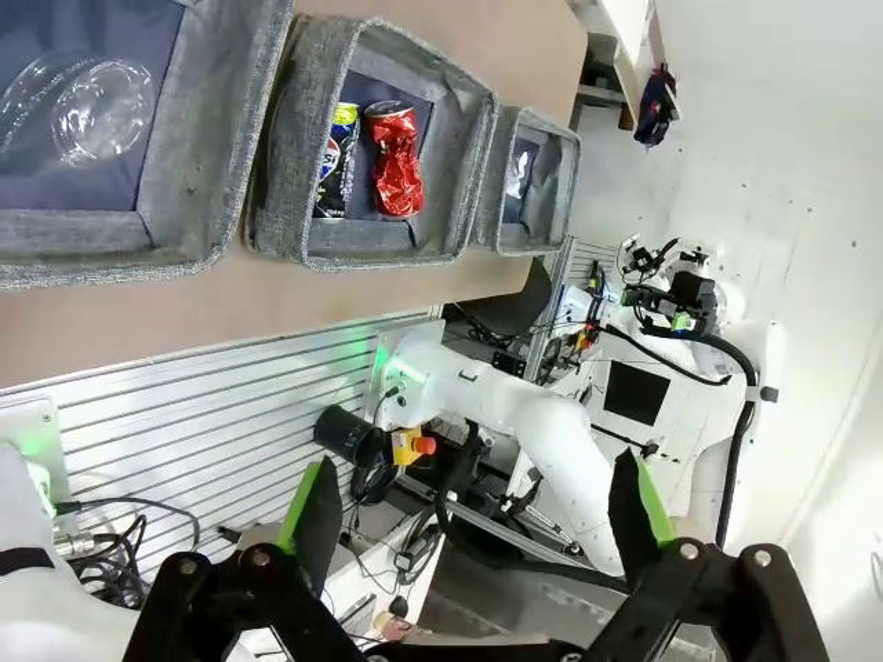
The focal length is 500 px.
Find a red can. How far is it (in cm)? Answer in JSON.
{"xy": [391, 120], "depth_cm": 47.7}
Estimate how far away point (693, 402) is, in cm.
326.9
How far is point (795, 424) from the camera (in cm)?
288.2
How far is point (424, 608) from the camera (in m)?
2.97
